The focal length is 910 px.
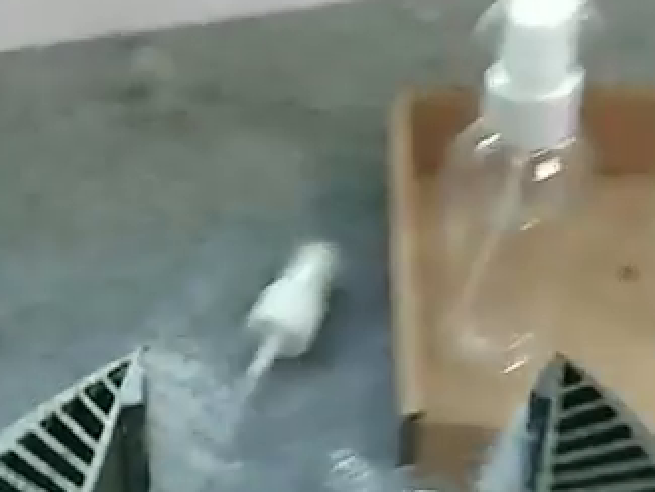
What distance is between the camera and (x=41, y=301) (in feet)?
1.119

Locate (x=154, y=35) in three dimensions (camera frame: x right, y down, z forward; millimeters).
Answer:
(-88, -108, 457)

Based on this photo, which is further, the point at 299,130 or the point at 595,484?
the point at 299,130

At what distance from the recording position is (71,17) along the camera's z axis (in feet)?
1.489

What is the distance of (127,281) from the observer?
347 mm

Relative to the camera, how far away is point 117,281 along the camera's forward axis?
0.347 meters

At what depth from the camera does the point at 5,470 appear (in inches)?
3.99

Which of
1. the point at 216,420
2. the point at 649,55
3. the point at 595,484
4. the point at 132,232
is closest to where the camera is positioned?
the point at 595,484

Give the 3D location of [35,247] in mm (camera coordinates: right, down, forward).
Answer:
(-119, 1, 360)

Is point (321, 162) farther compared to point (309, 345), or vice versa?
point (321, 162)

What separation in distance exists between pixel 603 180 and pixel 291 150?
125 mm

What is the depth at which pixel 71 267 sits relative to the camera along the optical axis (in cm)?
35.2

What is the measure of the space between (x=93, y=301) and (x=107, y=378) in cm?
22.6

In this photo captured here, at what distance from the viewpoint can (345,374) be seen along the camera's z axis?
31.7cm

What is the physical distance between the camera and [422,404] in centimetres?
26.1

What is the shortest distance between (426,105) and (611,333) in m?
0.108

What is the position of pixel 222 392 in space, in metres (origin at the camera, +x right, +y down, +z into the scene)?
(-0.036, 0.050, 0.312)

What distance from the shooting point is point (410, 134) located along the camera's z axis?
1.163ft

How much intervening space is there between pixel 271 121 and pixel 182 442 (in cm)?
16.4

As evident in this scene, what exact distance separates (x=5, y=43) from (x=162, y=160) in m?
0.133

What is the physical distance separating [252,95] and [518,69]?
20.6cm

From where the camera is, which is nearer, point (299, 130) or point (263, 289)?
point (263, 289)

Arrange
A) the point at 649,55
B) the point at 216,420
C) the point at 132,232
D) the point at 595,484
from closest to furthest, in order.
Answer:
the point at 595,484 < the point at 216,420 < the point at 132,232 < the point at 649,55
